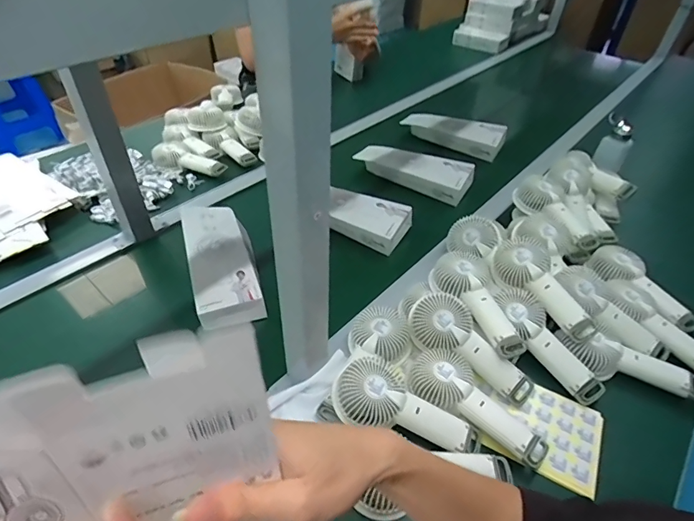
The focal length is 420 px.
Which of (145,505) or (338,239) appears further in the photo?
(338,239)

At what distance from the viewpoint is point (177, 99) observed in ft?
6.584

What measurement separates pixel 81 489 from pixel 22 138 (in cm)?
251.9

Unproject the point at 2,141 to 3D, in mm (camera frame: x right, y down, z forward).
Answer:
(-1657, -571, 2035)

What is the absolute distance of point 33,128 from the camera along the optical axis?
212.8 cm

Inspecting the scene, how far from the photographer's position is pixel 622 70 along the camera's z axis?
1217 millimetres

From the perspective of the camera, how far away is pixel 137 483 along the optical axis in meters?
0.211

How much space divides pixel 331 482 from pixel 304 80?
10.38 inches

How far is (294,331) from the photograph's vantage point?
1.636ft

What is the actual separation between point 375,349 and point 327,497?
31.9 centimetres

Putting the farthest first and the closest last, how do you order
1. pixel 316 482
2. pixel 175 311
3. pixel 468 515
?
pixel 175 311
pixel 468 515
pixel 316 482

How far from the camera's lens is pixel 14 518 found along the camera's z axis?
0.189 meters

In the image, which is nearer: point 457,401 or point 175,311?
point 457,401

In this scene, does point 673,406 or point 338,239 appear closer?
point 673,406

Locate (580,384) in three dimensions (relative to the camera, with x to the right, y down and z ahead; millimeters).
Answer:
(304, 161, 549)

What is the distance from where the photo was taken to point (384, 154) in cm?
89.8

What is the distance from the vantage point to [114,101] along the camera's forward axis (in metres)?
2.084

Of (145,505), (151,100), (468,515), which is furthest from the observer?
(151,100)

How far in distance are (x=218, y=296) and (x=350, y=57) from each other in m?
0.962

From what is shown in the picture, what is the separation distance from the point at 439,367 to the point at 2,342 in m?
0.669

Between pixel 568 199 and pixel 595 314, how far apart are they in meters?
0.251

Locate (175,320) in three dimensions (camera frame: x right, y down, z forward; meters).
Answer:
(-0.337, 0.117, 0.832)

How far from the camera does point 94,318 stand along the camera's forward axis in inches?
29.55
